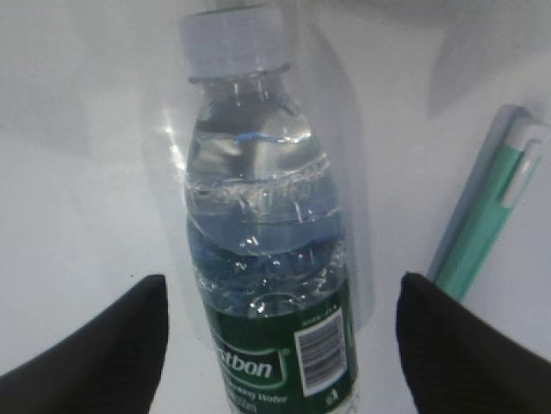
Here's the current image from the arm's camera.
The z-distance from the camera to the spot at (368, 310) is 21.6 centimetres.
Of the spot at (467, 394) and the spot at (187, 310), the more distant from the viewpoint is the spot at (187, 310).
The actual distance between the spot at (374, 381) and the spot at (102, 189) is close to 17.7 centimetres.
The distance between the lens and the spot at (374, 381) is 23.9 centimetres.
